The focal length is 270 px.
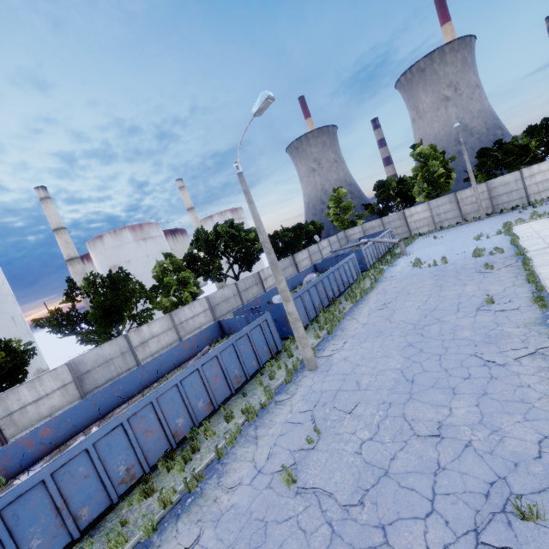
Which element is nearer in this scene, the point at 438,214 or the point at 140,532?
the point at 140,532

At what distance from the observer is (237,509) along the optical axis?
6.45 meters

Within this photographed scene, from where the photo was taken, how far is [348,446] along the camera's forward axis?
23.1 ft

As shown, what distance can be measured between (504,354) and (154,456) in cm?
1135

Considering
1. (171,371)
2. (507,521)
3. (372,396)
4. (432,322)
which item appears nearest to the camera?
(507,521)

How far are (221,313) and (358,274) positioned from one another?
12.2 meters

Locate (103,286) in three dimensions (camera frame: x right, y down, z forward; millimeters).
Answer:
(-10969, 742, 17594)

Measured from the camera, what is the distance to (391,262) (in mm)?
24938

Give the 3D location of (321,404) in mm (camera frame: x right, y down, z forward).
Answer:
(1542, 4287, 9055)

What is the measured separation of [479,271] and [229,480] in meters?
16.1

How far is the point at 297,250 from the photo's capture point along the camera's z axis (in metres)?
32.9

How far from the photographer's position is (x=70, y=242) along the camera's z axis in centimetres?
4153

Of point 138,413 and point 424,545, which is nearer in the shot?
point 424,545

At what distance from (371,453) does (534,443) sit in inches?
126

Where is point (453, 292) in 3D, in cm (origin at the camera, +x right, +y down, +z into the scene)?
(917, 90, 1407)

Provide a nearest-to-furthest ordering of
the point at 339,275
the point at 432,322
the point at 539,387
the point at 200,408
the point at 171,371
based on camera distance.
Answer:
the point at 539,387, the point at 200,408, the point at 432,322, the point at 171,371, the point at 339,275

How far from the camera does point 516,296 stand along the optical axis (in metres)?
11.3

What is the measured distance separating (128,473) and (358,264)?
22.9m

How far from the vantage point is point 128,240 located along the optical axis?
154ft

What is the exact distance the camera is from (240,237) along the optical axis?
28203mm

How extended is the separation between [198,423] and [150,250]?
145 feet

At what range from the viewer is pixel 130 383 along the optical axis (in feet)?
41.6

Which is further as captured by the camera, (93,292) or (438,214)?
(438,214)
